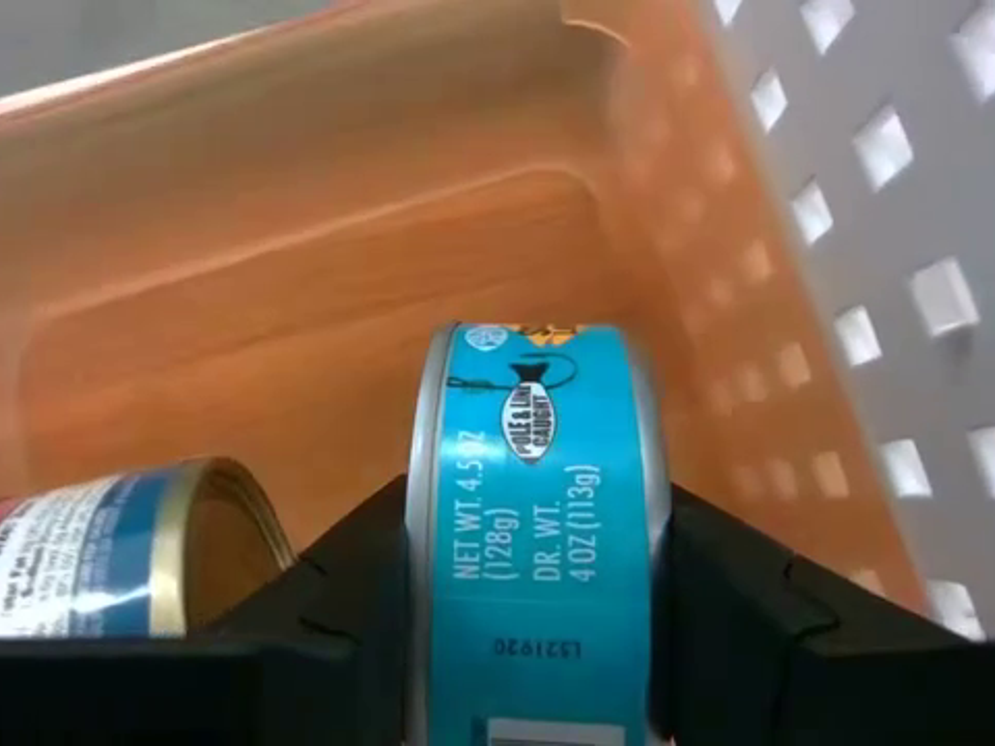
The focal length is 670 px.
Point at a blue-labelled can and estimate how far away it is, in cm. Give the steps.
Pixel: (525, 498)
Edges: (409, 534), (660, 534)
Apparent size = 660 − 409 = 251 px
Actual size ≈ 3.2 cm
Distance = focal length × actual size ÷ apparent size = 670 × 3.2 ÷ 251 = 8.5 cm
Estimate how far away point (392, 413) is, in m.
0.174
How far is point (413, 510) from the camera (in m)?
0.086
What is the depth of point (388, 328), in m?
0.178
